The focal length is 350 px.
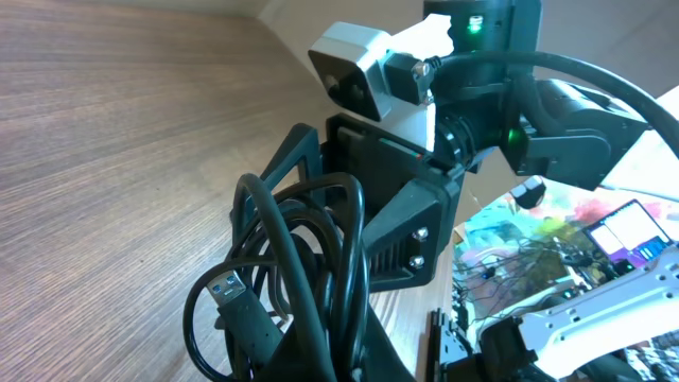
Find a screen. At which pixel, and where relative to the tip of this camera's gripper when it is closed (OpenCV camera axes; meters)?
[626,227], offset (1.805, 0.190, 2.047)

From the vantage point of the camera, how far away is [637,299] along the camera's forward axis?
1.171 feet

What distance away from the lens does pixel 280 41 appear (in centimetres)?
90.1

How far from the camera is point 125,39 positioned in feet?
1.601

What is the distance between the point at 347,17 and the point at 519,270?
2151mm

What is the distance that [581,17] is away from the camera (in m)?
0.718

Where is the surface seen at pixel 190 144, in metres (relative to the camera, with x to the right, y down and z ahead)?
(-0.199, -0.063, 0.456)

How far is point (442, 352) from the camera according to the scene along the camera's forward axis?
53.6cm

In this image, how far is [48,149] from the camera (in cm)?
32.3

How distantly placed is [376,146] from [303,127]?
0.168ft

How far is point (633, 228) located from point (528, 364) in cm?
235.1

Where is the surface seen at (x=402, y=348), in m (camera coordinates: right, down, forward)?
(0.094, 0.235, 0.514)

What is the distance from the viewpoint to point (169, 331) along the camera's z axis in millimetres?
303

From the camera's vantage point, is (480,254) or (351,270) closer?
(351,270)

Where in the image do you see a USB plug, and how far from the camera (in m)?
(232, 294), 0.137 m

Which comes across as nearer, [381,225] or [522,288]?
[381,225]

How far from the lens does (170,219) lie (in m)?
0.370

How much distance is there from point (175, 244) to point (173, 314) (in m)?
0.075

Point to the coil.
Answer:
[309,255]

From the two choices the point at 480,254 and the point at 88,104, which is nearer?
the point at 88,104
